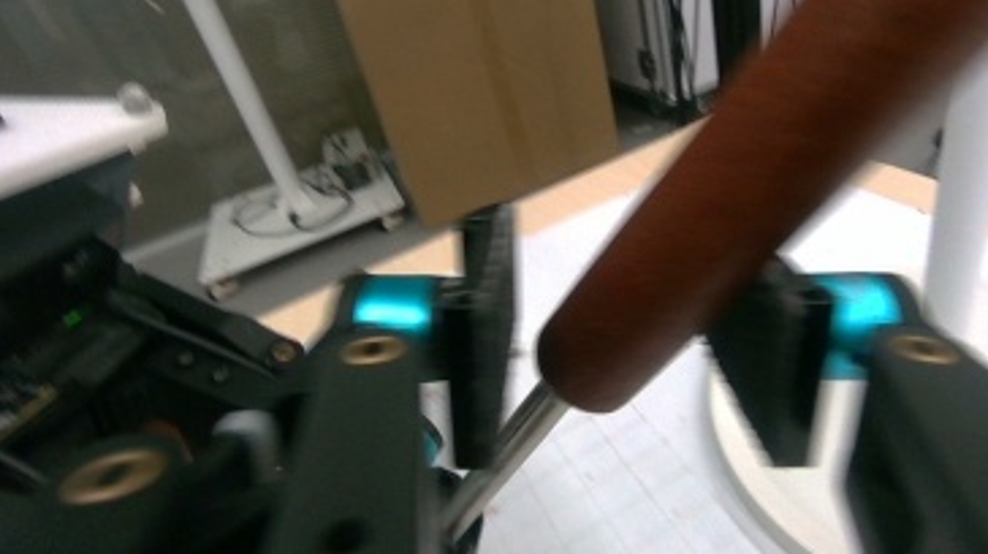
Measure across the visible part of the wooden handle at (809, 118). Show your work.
True span ~ 1.8 cm
Endpoints: (755, 61), (856, 167)
Apparent span = sqrt((856 - 755)**2 + (167 - 61)**2) = 146 px
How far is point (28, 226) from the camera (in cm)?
12.0
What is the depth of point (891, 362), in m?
0.068
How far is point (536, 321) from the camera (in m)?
0.419
